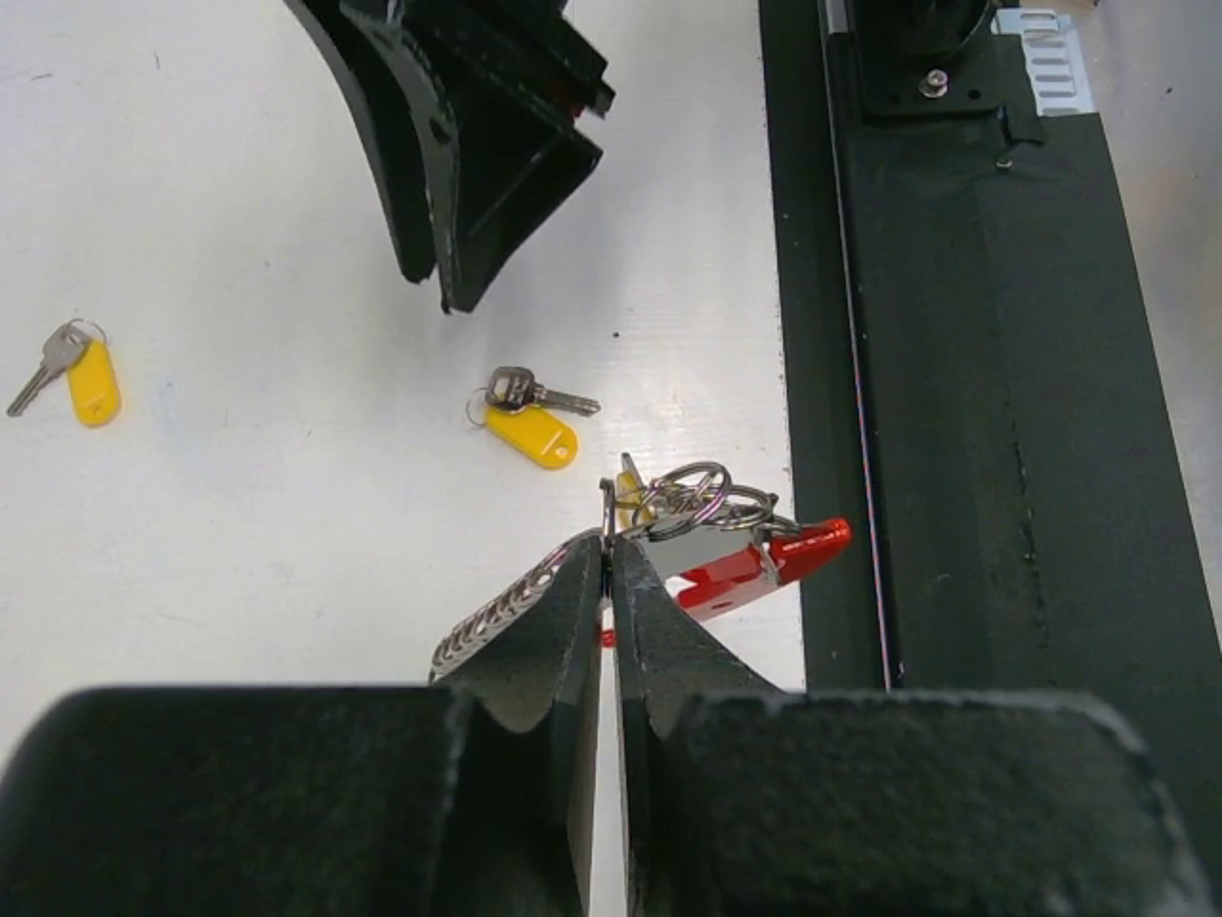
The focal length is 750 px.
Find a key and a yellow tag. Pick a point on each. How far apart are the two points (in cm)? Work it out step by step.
Key: at (65, 344), depth ≈ 37.1 cm
Yellow tag: at (531, 430), depth ≈ 34.2 cm
Offset across the image ≈ 24.2 cm
Depth offset = 37.1 - 34.2 = 2.9 cm
Total distance = √(offset across the image² + depth offset²) = √(24.2² + 2.9²) = 24.4 cm
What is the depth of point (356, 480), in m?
0.34
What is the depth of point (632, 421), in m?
0.35
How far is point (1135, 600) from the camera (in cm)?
30.7
